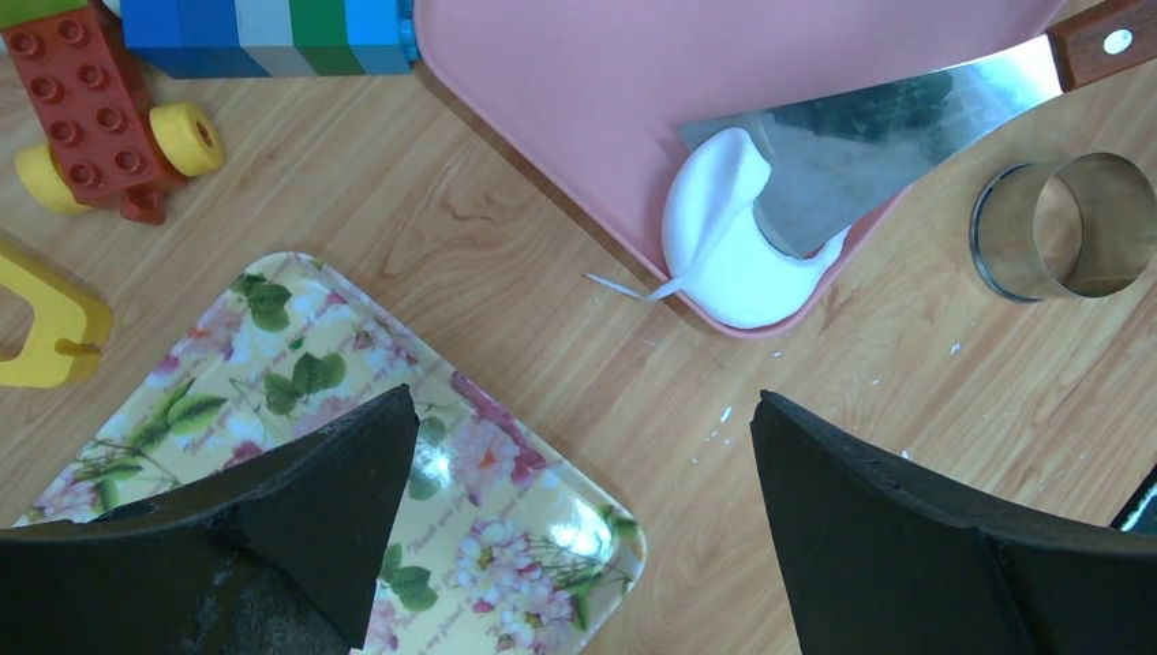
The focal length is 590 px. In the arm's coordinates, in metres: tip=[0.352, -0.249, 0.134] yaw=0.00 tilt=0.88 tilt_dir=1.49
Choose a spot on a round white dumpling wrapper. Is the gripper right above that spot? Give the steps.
Round white dumpling wrapper: at (730, 246)
Going straight down, the gripper lands at: (557, 366)
Error right in the picture: about 0.072 m
Error up in the picture: about 0.054 m
Picture right, in the arm's axes = (cos(yaw), sin(yaw)) = (cos(0.00), sin(0.00)) = (1.000, 0.000)
Picture up, in the arm's axes = (-sin(yaw), cos(yaw)) = (0.000, 1.000)
Move = error right * picture right + error up * picture up = 0.072 * (1.000, 0.000) + 0.054 * (0.000, 1.000) = (0.072, 0.054) m
Target = tip + move = (0.352, -0.249) + (0.072, 0.054) = (0.424, -0.195) m
Distance to move = sqrt(0.072^2 + 0.054^2) = 0.090 m
Lined up (within 0.02 m)? 0.090 >= 0.02, so no
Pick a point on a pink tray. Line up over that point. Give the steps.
Pink tray: at (573, 82)
Going straight down, the gripper lands at: (557, 366)
Error right in the picture: about 0.005 m
Error up in the picture: about 0.128 m
Picture right, in the arm's axes = (cos(yaw), sin(yaw)) = (cos(0.00), sin(0.00)) = (1.000, 0.000)
Picture up, in the arm's axes = (-sin(yaw), cos(yaw)) = (0.000, 1.000)
Move = error right * picture right + error up * picture up = 0.005 * (1.000, 0.000) + 0.128 * (0.000, 1.000) = (0.005, 0.128) m
Target = tip + move = (0.352, -0.249) + (0.005, 0.128) = (0.357, -0.121) m
Distance to move = sqrt(0.005^2 + 0.128^2) = 0.128 m
Lined up before the move (within 0.02 m)? 0.128 >= 0.02, so no
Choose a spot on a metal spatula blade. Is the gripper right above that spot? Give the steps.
Metal spatula blade: at (873, 137)
Going straight down, the gripper lands at: (557, 366)
Error right in the picture: about 0.111 m
Error up in the picture: about 0.090 m
Picture right, in the arm's axes = (cos(yaw), sin(yaw)) = (cos(0.00), sin(0.00)) = (1.000, 0.000)
Picture up, in the arm's axes = (-sin(yaw), cos(yaw)) = (0.000, 1.000)
Move = error right * picture right + error up * picture up = 0.111 * (1.000, 0.000) + 0.090 * (0.000, 1.000) = (0.111, 0.090) m
Target = tip + move = (0.352, -0.249) + (0.111, 0.090) = (0.463, -0.159) m
Distance to move = sqrt(0.111^2 + 0.090^2) = 0.143 m
Lined up (within 0.02 m)? 0.143 >= 0.02, so no
